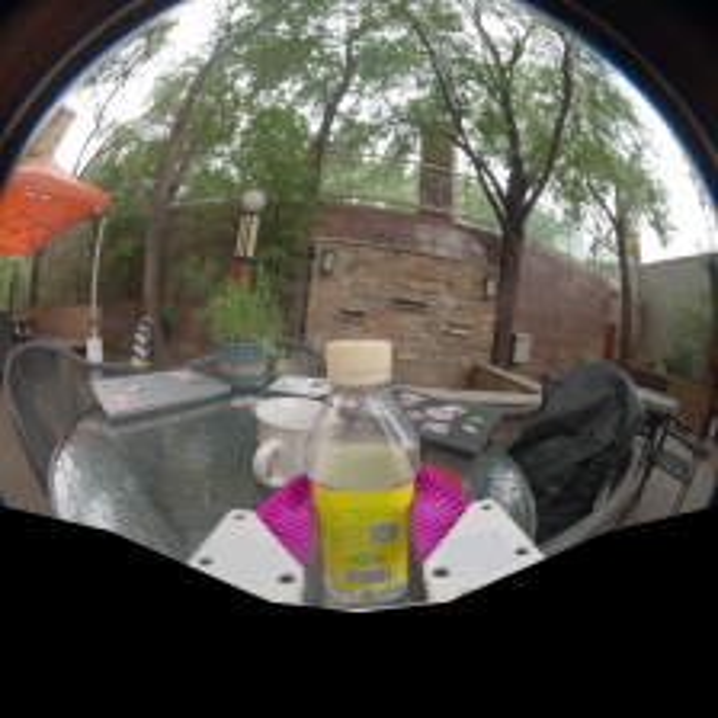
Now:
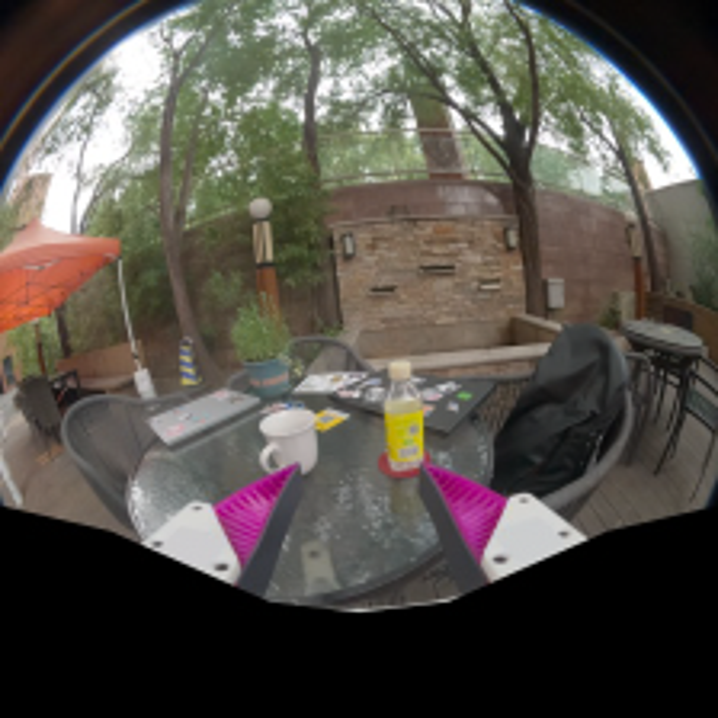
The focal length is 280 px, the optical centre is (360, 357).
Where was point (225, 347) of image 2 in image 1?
[181, 338]
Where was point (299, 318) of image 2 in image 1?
hidden
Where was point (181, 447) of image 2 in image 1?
[124, 424]
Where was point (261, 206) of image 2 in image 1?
[255, 199]
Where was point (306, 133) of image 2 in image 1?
[317, 140]
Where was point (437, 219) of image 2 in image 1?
[421, 255]
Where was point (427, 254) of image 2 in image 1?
[404, 288]
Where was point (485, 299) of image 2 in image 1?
[451, 343]
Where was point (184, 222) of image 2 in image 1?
[173, 199]
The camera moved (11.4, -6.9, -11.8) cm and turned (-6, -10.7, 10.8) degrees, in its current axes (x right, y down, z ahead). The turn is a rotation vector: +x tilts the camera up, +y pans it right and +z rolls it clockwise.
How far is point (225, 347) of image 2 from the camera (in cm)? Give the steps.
Match in image 1: (181, 338)
Lens distortion: too large to triangulate
Estimated depth ~ 326.6 cm
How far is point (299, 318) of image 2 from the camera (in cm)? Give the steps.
Match in image 1: hidden, so can't triangulate
Estimated depth ~ 337.6 cm
